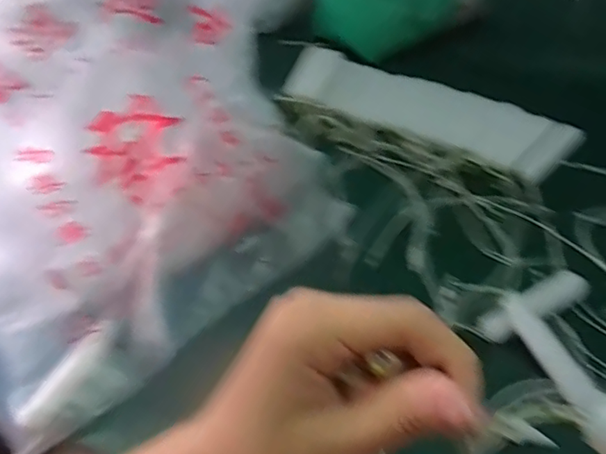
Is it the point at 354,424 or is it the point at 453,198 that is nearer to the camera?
the point at 354,424

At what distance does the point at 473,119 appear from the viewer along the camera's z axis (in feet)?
1.889

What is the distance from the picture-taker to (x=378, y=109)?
0.598 meters

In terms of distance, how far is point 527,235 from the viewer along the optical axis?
468 mm

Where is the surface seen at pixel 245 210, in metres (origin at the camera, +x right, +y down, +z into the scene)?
(-0.046, -0.013, 0.445)

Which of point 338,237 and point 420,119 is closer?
point 338,237

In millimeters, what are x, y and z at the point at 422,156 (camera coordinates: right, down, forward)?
(116, -69, 537)

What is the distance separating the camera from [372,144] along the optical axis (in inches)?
21.60

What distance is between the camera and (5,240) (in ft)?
1.414

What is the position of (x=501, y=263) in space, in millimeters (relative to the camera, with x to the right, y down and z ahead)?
(164, 30, 454)

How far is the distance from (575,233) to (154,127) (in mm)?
357

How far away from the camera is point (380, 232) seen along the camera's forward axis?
0.460m

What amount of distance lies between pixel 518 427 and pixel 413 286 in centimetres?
13.4

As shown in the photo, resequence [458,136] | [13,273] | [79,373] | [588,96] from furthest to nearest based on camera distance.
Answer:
[588,96]
[458,136]
[13,273]
[79,373]

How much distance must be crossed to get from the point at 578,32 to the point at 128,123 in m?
0.644

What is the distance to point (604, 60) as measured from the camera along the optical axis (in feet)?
2.460

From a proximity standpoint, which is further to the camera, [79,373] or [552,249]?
[552,249]

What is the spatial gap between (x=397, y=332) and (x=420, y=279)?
28.2 cm

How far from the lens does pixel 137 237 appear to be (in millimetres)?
415

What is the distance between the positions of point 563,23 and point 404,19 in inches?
11.37

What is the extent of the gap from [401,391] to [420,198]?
33.9 centimetres

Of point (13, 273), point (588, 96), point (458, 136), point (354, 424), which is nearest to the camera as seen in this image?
point (354, 424)

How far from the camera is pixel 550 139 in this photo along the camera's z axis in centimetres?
53.8
